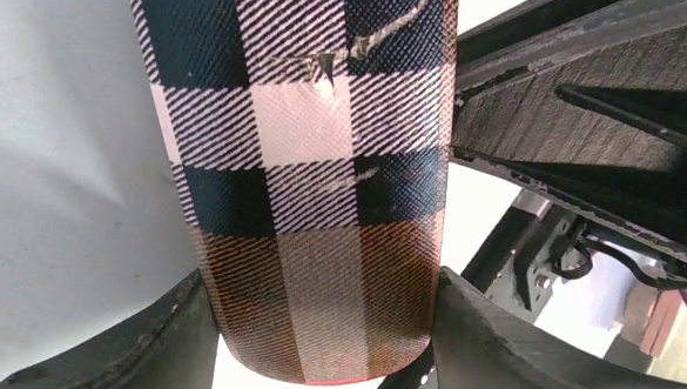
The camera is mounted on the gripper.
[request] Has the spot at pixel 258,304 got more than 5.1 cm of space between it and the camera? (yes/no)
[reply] Yes.
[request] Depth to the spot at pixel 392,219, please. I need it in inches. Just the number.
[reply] 4.2
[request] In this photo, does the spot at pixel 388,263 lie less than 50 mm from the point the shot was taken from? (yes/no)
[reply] No.
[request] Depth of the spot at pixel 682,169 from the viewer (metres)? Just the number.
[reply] 0.120
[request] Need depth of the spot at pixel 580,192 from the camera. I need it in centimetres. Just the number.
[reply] 12.3
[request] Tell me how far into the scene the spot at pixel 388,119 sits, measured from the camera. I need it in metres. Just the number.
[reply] 0.094
